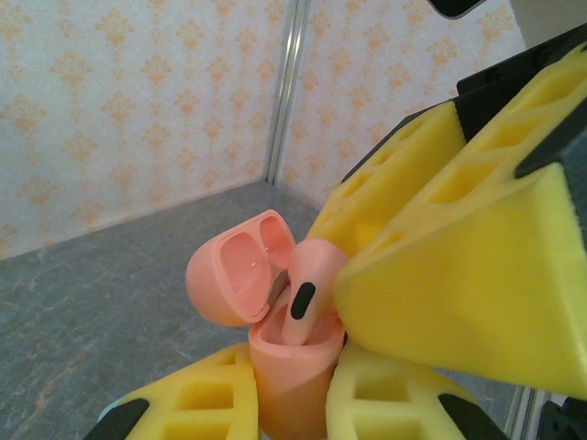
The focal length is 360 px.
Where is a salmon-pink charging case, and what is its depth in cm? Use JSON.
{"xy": [233, 272], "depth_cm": 8.8}
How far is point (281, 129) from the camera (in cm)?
94.6
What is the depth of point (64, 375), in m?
0.428
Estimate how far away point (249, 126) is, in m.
0.894
